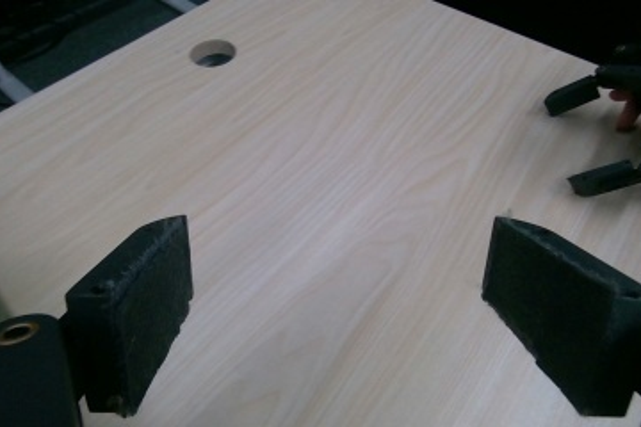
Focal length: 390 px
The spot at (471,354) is zero centimetres above the tabletop.
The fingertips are fifteen centimetres off the tabletop.
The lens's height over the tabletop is twenty-five centimetres.
